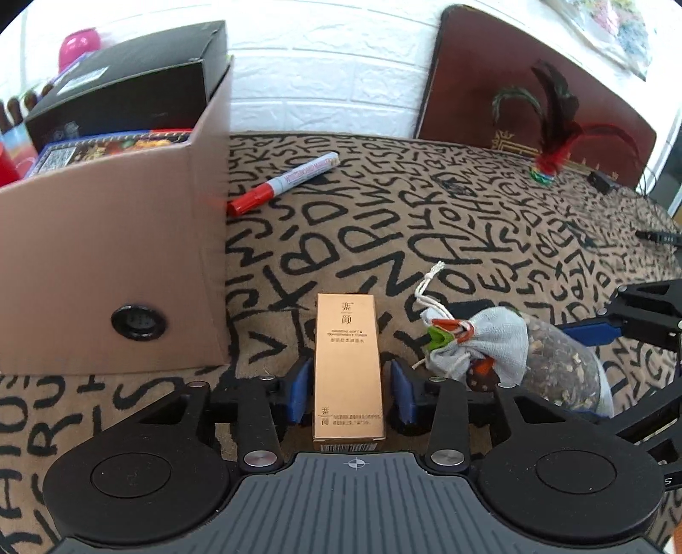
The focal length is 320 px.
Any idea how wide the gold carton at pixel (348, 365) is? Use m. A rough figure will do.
Around 0.03 metres.
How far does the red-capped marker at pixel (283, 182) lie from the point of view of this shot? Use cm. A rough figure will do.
Around 27 centimetres.
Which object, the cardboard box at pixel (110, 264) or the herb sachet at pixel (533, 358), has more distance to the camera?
The herb sachet.
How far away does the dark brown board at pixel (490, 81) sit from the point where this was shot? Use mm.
Around 421 millimetres.
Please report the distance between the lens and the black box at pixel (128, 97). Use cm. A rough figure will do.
Around 9 centimetres.
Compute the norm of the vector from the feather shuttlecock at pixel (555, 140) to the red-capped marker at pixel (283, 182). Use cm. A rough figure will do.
Around 42 centimetres.
